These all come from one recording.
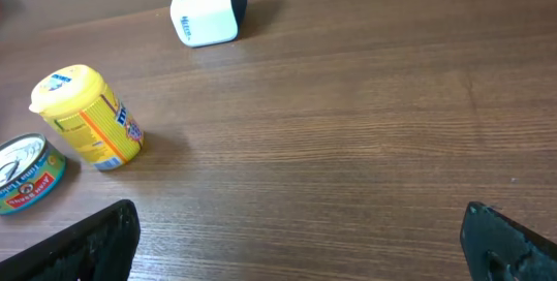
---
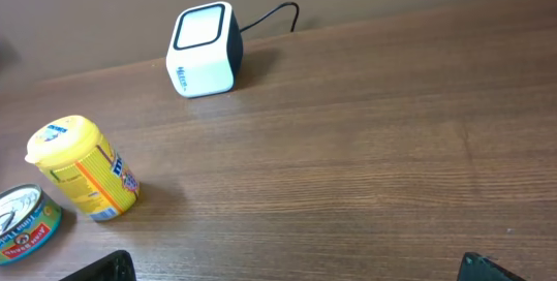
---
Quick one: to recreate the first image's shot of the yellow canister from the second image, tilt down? yes
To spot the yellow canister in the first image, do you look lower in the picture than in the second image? no
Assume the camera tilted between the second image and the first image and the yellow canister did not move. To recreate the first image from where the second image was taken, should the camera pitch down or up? down
